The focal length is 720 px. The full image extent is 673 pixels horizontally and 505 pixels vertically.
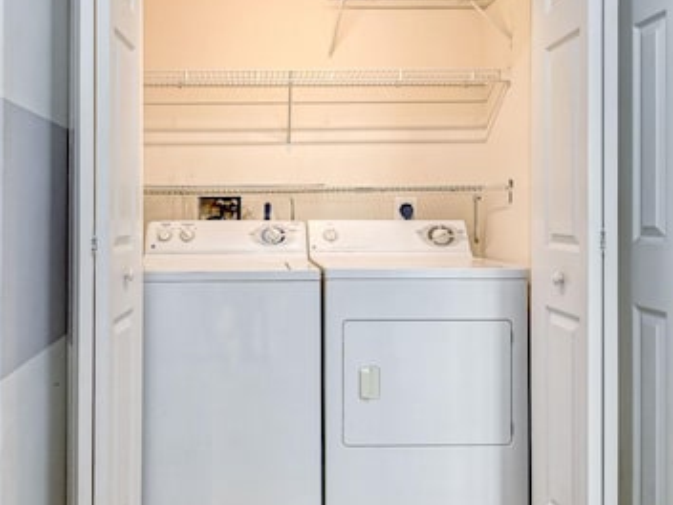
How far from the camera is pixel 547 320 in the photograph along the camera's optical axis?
220cm

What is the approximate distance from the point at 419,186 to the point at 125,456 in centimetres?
175

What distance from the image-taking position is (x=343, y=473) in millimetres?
2361

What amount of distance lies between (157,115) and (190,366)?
128cm

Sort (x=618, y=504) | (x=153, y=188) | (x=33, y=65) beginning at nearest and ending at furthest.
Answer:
(x=33, y=65)
(x=618, y=504)
(x=153, y=188)

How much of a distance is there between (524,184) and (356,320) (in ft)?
2.58

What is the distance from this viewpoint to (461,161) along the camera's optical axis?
3210mm

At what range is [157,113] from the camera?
305cm

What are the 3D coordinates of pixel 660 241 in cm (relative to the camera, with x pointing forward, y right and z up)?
(189, 81, 3)

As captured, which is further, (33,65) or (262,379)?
(262,379)

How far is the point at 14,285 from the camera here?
5.06 ft

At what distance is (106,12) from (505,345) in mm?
1570

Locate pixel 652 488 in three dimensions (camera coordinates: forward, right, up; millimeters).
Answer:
(1969, 803, -598)

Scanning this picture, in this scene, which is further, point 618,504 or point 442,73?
point 442,73

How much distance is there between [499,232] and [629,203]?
3.10 ft

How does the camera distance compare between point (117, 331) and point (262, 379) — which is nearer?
point (117, 331)

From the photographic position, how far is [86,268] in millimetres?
1708

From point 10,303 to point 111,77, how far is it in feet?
1.99

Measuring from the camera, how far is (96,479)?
5.73 ft

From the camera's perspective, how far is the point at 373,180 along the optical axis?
3.19 metres

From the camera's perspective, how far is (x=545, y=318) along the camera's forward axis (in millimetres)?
2213

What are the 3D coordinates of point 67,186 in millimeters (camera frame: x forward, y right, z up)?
(2061, -797, 195)

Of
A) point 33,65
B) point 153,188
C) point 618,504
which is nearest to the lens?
point 33,65
